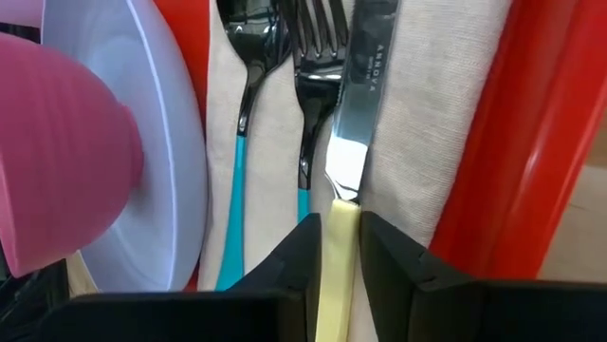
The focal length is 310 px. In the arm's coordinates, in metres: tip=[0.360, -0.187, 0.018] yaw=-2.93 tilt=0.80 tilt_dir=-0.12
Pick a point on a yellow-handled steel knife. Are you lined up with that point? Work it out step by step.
Yellow-handled steel knife: pixel (349, 142)
Going straight down, the gripper lands at: (341, 223)
Gap right in the picture ~ 0.000 m
Gap up in the picture ~ 0.028 m
Picture right, in the arm's axes = (cos(yaw), sin(yaw)) = (cos(-2.93), sin(-2.93)) = (-0.978, -0.210)
Picture up, in the arm's axes = (-sin(yaw), cos(yaw)) = (0.210, -0.978)
Move = gap right * picture right + gap up * picture up = 0.000 * (-0.978, -0.210) + 0.028 * (0.210, -0.978) = (0.006, -0.027) m
Goal = tip + move = (0.360, -0.187) + (0.006, -0.027) = (0.366, -0.214) m
Distance to move = sqrt(0.006**2 + (-0.027)**2) = 0.028 m
Lined up (within 0.02 m)? 0.028 >= 0.02, so no
